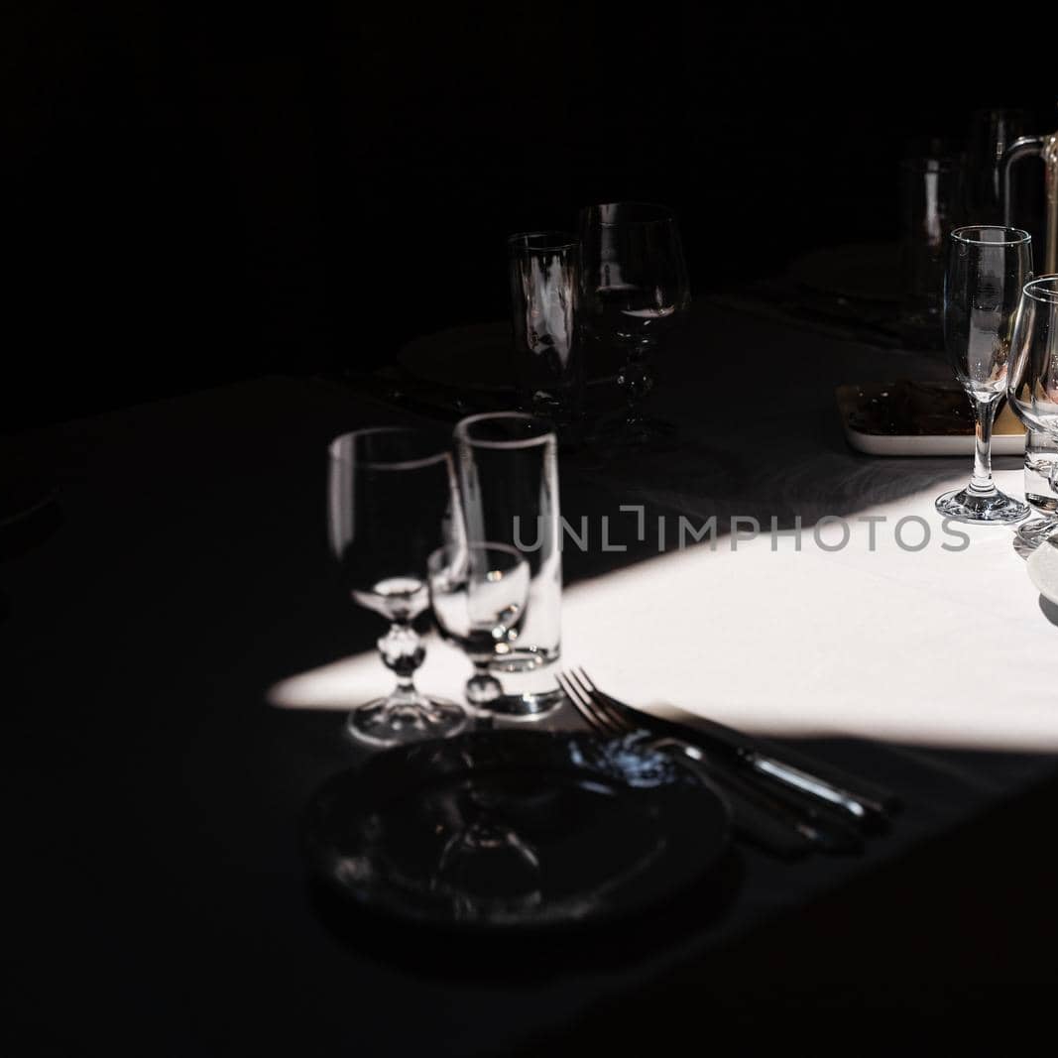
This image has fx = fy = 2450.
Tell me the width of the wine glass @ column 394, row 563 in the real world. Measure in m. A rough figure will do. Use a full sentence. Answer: From the image, the width of the wine glass @ column 394, row 563 is estimated at 0.06m.
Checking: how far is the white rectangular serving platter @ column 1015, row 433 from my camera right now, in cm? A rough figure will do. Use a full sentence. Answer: The estimated depth of the white rectangular serving platter @ column 1015, row 433 from the camera is 171cm.
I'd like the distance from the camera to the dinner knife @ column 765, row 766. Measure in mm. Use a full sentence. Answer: The depth of the dinner knife @ column 765, row 766 is 1223mm.
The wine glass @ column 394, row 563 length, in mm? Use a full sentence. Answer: In the real world, the longest dimension of the wine glass @ column 394, row 563 is about 157mm.
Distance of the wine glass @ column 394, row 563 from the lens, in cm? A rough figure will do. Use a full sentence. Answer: The wine glass @ column 394, row 563 has a depth from the camera of 122cm.
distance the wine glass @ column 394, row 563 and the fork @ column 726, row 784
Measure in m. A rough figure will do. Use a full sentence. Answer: The 3D distance between the wine glass @ column 394, row 563 and the fork @ column 726, row 784 comes to 0.20m.
